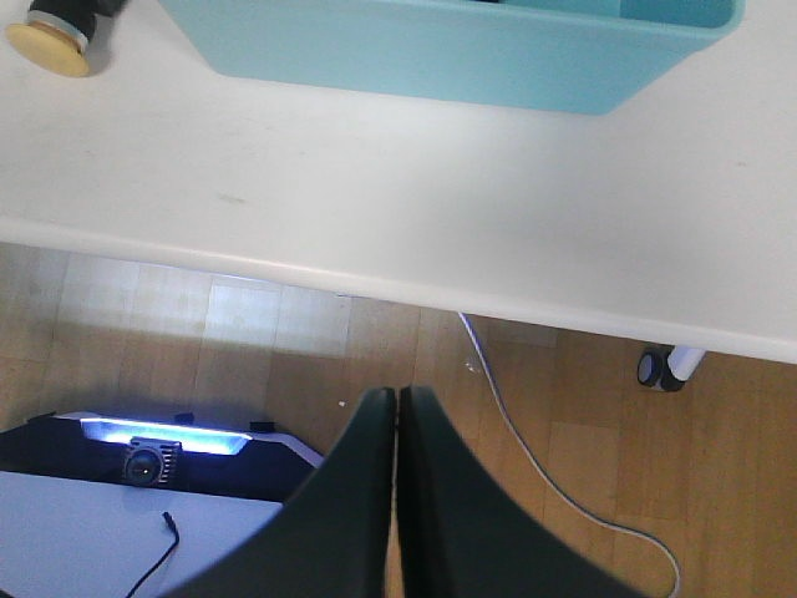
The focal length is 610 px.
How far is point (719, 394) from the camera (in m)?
1.164
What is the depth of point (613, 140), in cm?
33.8
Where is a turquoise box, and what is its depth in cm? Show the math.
Position in the image: (549, 55)
Edge pixels: (204, 56), (685, 56)
Apparent size = 685 - 204 = 481 px
True size ~ 21.7 cm
Distance from the camera = focal length * true size / apparent size = 610 * 21.7 / 481 = 27.5 cm
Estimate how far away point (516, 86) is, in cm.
30.3
